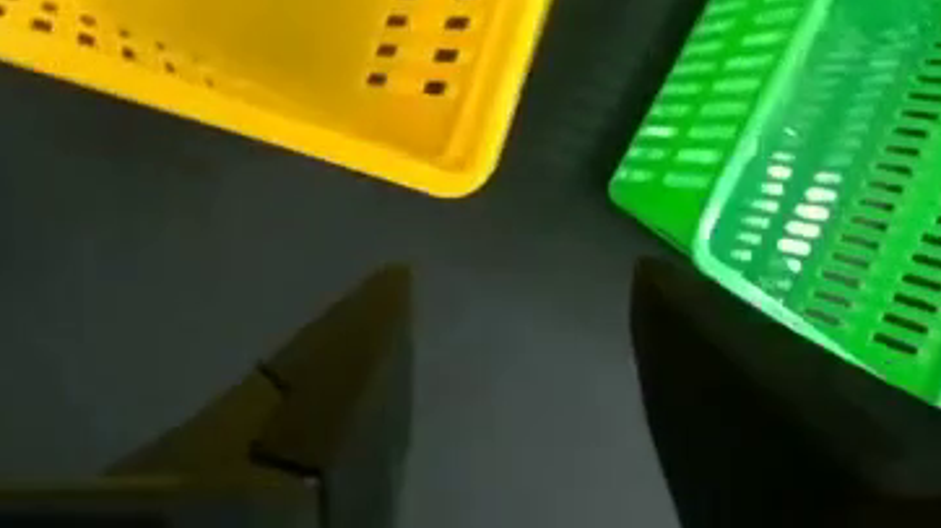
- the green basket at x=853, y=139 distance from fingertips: 222 millimetres.
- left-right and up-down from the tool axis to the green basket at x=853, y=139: Right: 123 millimetres, then down: 38 millimetres.
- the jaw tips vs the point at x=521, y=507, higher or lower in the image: Higher.
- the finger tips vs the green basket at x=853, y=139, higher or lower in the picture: Lower.
